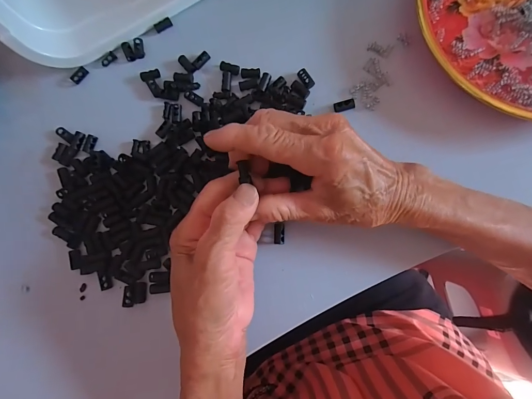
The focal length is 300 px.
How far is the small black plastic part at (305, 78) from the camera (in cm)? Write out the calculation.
Endpoints: (299, 70), (312, 87)
Real size ≈ 2.0 cm
Apparent size = √((312 − 299)² + (87 − 70)²) = 21 px
Distance from the camera = focal length × real size / apparent size = 300 × 2.0 / 21 = 28.6 cm
